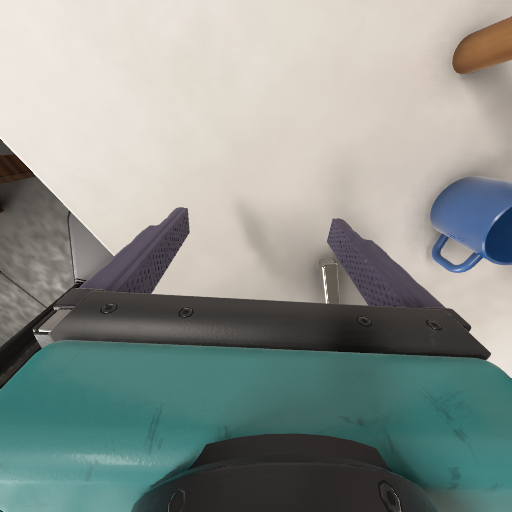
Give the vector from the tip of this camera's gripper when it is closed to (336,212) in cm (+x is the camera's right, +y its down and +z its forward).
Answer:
(11.7, -3.7, 13.1)

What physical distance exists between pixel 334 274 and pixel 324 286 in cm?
2.8

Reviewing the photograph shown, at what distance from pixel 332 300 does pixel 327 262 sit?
74mm

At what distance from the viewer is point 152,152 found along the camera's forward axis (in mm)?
298

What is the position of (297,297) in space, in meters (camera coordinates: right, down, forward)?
(0.077, 0.077, 0.416)

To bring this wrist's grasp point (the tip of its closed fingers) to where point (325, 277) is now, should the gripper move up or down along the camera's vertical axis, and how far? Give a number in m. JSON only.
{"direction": "down", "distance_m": 0.063}

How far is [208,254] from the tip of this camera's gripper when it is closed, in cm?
18.7

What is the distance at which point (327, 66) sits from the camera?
0.255m

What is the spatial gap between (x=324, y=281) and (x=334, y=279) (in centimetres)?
1.6

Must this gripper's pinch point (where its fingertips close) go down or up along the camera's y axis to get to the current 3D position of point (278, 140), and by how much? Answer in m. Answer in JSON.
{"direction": "up", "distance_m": 0.122}

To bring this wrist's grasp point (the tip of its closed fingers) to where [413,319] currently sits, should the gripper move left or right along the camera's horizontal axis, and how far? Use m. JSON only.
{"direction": "right", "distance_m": 0.050}

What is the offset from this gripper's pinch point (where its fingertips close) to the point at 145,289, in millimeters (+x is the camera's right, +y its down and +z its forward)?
(-64, 46, -84)

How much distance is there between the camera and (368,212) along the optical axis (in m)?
0.338

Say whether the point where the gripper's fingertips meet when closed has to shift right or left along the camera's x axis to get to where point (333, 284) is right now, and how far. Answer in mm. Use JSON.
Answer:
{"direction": "right", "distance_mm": 124}

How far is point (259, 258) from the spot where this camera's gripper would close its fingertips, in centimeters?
17.3

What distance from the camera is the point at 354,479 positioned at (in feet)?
0.111

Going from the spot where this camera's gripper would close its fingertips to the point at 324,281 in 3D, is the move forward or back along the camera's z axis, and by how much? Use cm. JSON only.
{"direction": "forward", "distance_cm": 16.2}

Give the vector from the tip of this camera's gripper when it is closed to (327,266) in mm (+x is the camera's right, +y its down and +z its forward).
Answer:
(109, 44, 148)

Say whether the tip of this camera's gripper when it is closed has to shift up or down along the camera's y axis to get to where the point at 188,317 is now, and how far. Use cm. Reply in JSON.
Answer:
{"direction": "down", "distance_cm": 4.7}

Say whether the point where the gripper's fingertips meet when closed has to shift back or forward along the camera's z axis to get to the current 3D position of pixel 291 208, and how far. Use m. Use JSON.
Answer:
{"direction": "forward", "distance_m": 0.128}
